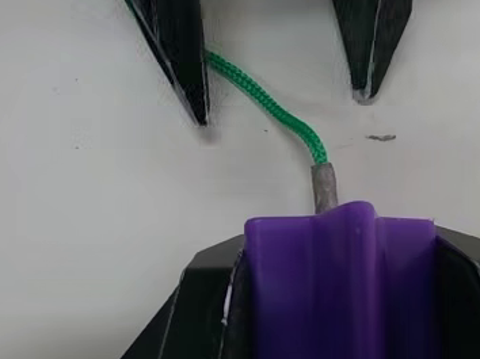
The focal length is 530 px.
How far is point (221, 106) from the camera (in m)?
0.11
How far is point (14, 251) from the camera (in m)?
0.10
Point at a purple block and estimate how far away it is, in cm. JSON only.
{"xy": [346, 332], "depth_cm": 7.5}
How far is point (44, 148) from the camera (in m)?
0.11
